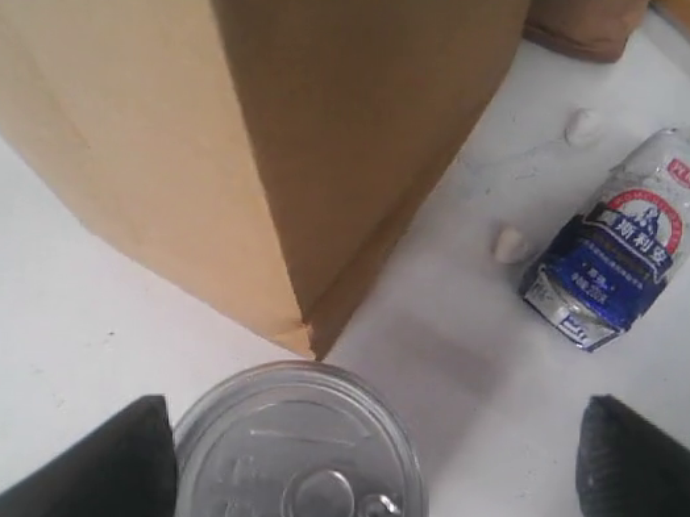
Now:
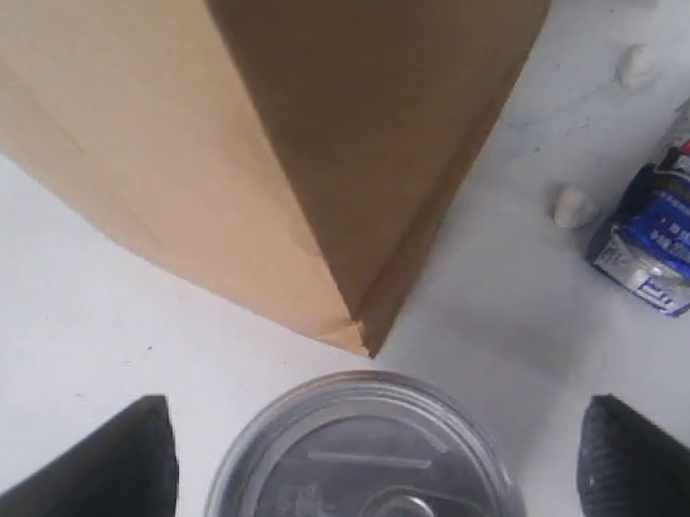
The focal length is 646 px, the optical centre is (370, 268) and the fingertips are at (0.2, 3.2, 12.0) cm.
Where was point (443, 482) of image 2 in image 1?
[362, 461]
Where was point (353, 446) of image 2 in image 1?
[288, 426]
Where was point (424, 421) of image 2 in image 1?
[353, 409]
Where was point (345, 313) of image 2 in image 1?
[297, 314]
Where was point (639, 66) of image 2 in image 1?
[584, 128]
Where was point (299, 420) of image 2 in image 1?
[243, 400]
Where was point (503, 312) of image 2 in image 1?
[440, 332]
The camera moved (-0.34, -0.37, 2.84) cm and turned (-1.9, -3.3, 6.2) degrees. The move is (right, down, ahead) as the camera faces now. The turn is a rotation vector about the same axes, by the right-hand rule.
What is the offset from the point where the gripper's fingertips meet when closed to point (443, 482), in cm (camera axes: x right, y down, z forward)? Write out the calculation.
Match in image 1: (362, 461)
Lens distortion: small
With the camera's turn undone = (362, 461) rotated by (1.9, 3.3, -6.2) degrees = (419, 436)
Disparity in y = 436 − 482 = -46 px
Pixels from centre = 436 − 268 = 168 px
Depth = (focal length × move down − pixels from centre × move ahead) / disparity = (646 × (-0.37) − 168 × 2.84) / (-46) = (-239.02 − 477.12) / (-46) = -716.14 / (-46) = 15.6 cm
Right of the camera = (x − centre x) × depth / focal length = (443 − 370) × 15.6 / 646 = 1.8 cm
Down from the camera = (y − centre y) × depth / focal length = (482 − 268) × 15.6 / 646 = 5.2 cm
From the fingertips = (right, down, depth) − fingertips = (1.8, 5.2, 15.6) − (0.2, 3.2, 12.0) = (1.6, 2.0, 3.6) cm
Between the fingers? no
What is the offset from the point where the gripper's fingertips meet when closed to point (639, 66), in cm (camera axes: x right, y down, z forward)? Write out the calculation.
Match in image 1: (584, 128)
Lens distortion: small
With the camera's turn undone = (584, 128) rotated by (1.9, 3.3, -6.2) degrees = (610, 77)
Disparity in x = 610 − 639 = -29 px
Pixels from centre = 610 − 370 = 240 px
Depth = (focal length × move right − pixels from centre × move ahead) / disparity = (646 × (-0.34) − 240 × 2.84) / (-29) = (-219.64 − 681.6) / (-29) = -901.24 / (-29) = 31.1 cm
Right of the camera ≈ 12.8 cm
Down from the camera ≈ -9.6 cm
From the fingertips = (right, down, depth) − fingertips = (12.8, -9.6, 31.1) − (0.2, 3.2, 12.0) = (12.6, -12.8, 19.1) cm
Between the fingers? no
